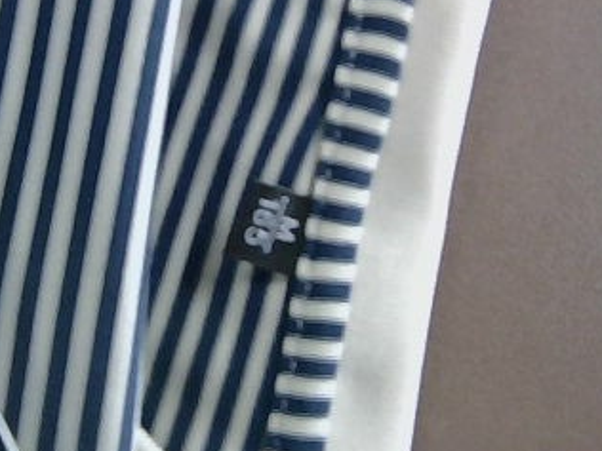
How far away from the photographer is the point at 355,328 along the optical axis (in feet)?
0.52

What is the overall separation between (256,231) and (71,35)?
0.146 feet

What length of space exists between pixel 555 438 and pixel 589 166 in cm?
5.6

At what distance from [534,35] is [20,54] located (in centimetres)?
10.5

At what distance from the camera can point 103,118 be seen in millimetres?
132

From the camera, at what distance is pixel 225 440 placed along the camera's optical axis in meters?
0.15

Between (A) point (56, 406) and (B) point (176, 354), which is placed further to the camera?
(B) point (176, 354)

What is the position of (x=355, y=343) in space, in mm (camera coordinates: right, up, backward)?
(9, -21, -157)

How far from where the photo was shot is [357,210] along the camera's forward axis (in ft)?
0.51

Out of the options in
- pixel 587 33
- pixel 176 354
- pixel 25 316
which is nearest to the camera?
pixel 25 316

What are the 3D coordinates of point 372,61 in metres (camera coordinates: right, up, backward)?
(0.012, 0.028, -0.154)

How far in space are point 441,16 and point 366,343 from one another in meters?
0.06

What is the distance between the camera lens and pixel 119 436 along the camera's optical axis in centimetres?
13.3

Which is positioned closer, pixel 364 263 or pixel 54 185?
pixel 54 185

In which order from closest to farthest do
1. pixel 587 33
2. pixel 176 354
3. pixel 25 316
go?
1. pixel 25 316
2. pixel 176 354
3. pixel 587 33

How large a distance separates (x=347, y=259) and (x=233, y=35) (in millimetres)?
44

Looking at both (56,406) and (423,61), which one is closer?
(56,406)

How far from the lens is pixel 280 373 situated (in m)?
0.15

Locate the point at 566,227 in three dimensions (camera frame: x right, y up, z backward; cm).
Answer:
(5.4, 0.0, -18.7)

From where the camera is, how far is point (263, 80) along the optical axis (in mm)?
153

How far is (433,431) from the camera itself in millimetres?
176

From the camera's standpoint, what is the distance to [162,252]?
0.15 m

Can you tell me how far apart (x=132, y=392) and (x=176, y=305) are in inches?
0.84
